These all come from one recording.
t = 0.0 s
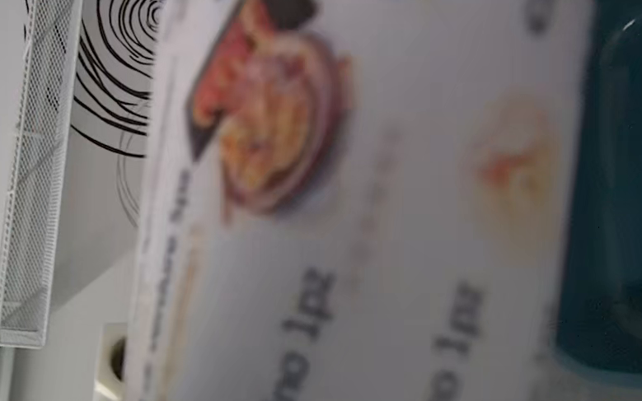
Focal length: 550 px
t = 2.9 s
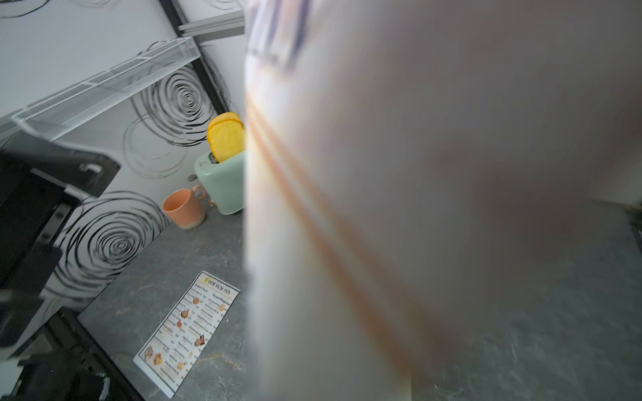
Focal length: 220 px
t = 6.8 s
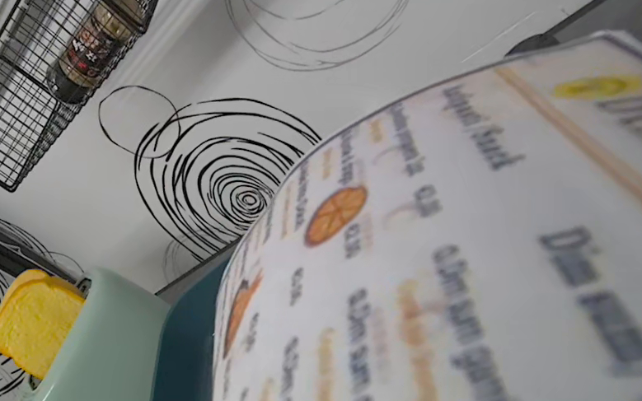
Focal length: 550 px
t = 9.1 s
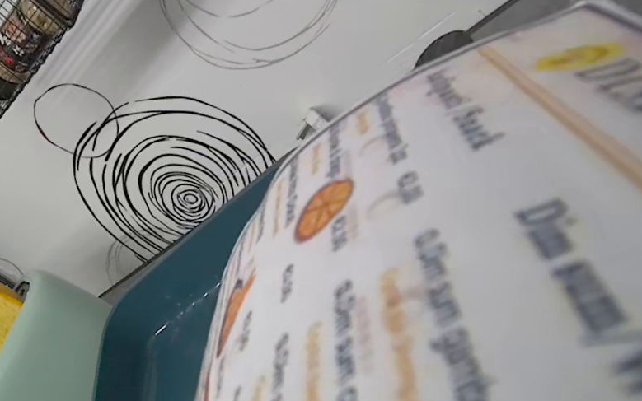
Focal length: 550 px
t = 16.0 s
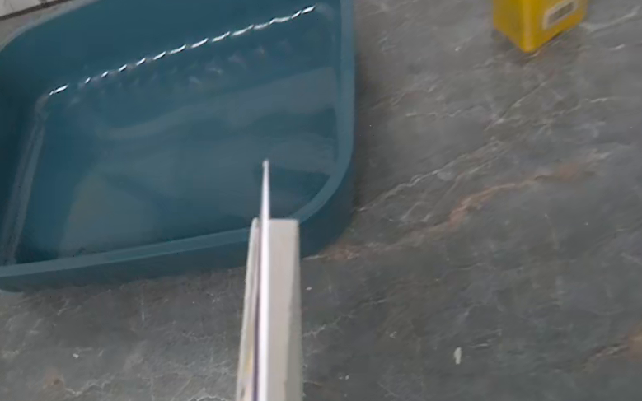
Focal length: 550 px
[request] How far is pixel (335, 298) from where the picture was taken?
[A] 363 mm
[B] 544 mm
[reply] [A] 363 mm
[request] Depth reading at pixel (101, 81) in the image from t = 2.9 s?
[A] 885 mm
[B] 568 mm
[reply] [B] 568 mm
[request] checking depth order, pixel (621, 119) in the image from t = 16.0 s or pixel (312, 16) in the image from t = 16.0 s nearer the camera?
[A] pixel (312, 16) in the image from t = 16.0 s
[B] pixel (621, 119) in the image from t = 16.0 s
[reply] [B] pixel (621, 119) in the image from t = 16.0 s
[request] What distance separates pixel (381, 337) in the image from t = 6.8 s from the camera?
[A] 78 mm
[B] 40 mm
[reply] [A] 78 mm
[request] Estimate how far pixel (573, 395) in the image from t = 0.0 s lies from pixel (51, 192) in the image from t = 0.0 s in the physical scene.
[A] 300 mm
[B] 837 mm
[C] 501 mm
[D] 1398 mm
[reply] [C] 501 mm
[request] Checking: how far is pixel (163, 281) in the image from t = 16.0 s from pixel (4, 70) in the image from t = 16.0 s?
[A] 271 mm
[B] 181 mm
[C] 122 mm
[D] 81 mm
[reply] [A] 271 mm
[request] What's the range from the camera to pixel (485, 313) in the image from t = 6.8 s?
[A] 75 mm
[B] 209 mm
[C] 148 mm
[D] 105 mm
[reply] [A] 75 mm
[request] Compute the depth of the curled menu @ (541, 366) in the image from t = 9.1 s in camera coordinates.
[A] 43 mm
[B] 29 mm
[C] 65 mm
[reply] [C] 65 mm
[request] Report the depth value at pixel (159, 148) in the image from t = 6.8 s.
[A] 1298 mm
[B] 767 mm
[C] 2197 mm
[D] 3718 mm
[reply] [B] 767 mm
